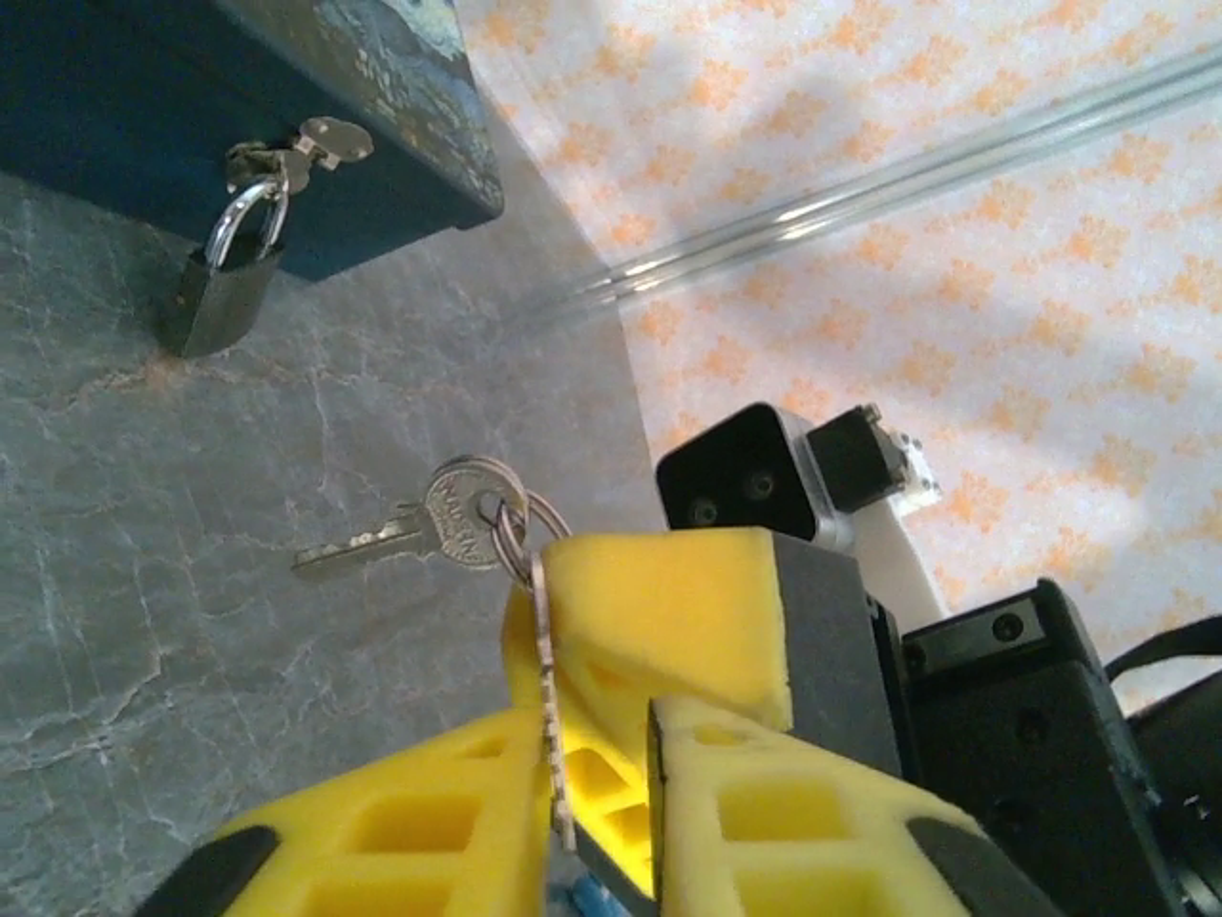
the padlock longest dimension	54 millimetres
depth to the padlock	191 millimetres
